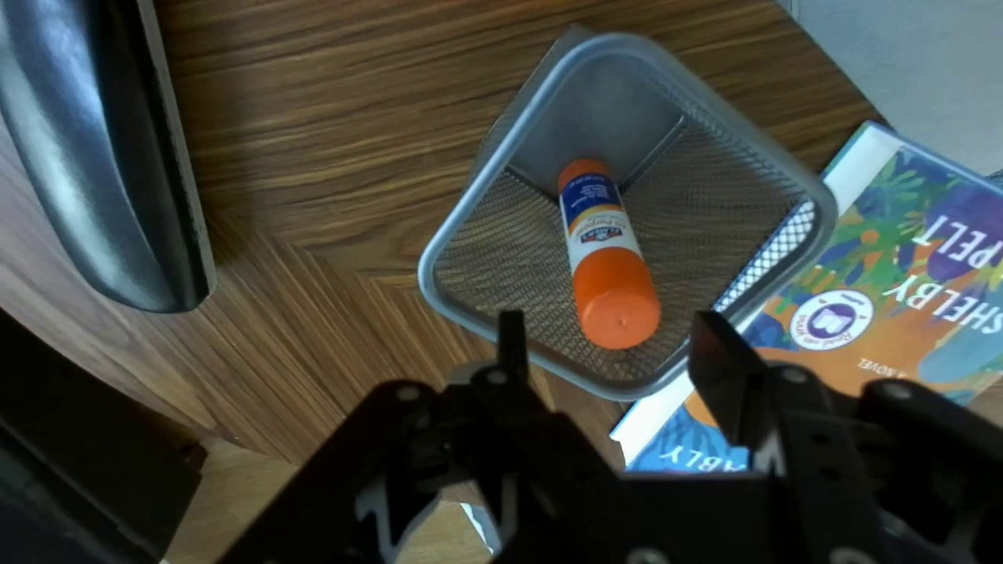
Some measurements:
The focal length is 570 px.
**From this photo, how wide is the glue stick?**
2.5 centimeters

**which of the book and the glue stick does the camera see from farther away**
The book

